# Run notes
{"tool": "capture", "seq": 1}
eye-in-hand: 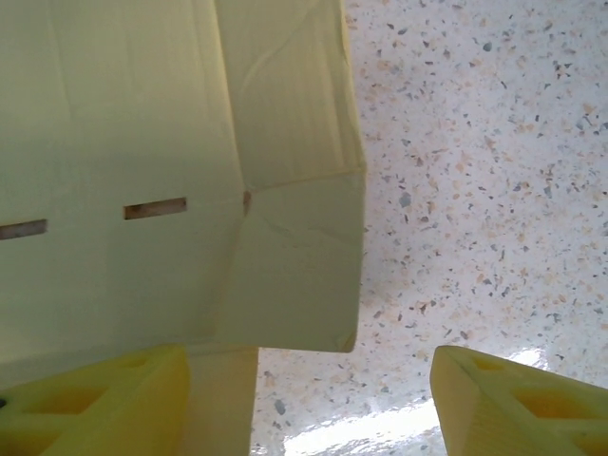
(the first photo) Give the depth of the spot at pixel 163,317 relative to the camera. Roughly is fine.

4 inches.

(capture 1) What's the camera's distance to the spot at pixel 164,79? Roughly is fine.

5 inches.

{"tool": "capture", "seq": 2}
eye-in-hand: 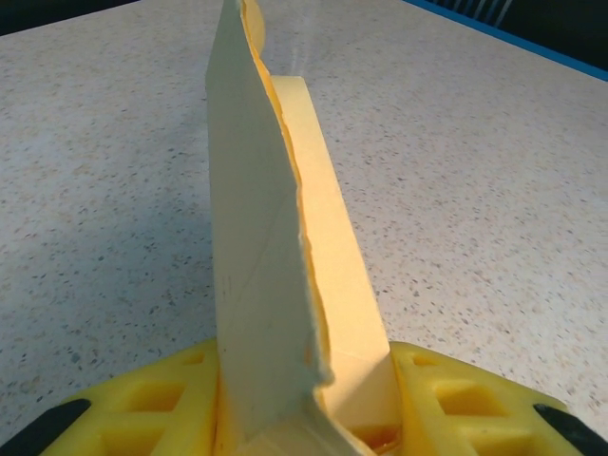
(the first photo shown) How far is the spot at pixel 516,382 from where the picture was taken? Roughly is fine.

3 inches.

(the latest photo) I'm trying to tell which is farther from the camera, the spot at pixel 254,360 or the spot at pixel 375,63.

The spot at pixel 375,63.

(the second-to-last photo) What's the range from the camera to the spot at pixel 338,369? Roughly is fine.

5 inches.

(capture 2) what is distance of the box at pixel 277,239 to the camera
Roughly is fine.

3 inches.

